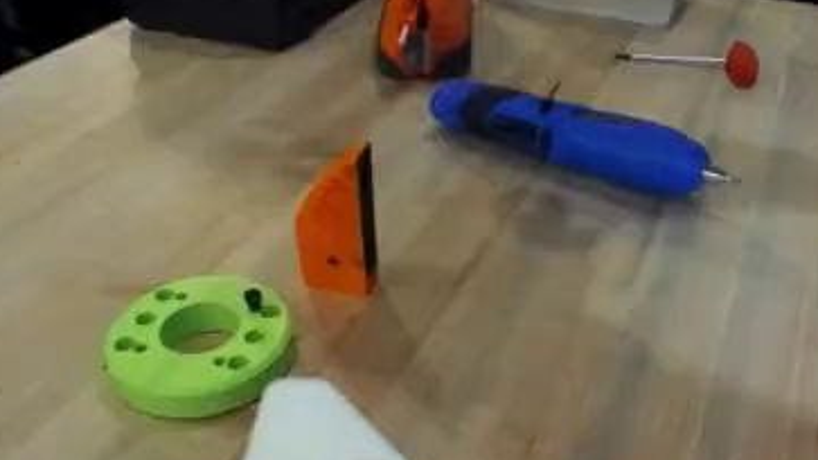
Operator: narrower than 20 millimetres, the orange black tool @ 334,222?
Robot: no
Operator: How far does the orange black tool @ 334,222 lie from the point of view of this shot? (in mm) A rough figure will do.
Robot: The orange black tool @ 334,222 has a depth from the camera of 434 millimetres.
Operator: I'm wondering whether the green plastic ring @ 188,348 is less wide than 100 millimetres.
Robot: yes
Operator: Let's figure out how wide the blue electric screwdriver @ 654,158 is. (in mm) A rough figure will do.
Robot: The blue electric screwdriver @ 654,158 has a width of 39 millimetres.
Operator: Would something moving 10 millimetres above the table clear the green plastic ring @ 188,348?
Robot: no
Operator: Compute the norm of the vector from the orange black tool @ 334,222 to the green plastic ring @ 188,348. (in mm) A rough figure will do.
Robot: The 3D distance between the orange black tool @ 334,222 and the green plastic ring @ 188,348 comes to 98 millimetres.
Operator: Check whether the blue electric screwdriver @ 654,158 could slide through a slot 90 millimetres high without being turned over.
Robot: yes
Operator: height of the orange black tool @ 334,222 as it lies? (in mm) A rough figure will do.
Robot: The orange black tool @ 334,222 stands 80 millimetres high.
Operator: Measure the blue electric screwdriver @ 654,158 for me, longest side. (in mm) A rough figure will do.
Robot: Physically, the blue electric screwdriver @ 654,158 is about 216 millimetres in length.
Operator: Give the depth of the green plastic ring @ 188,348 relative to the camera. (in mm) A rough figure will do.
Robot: The estimated depth of the green plastic ring @ 188,348 from the camera is 415 millimetres.
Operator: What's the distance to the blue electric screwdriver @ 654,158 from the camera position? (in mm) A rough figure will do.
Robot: The estimated depth of the blue electric screwdriver @ 654,158 from the camera is 527 millimetres.
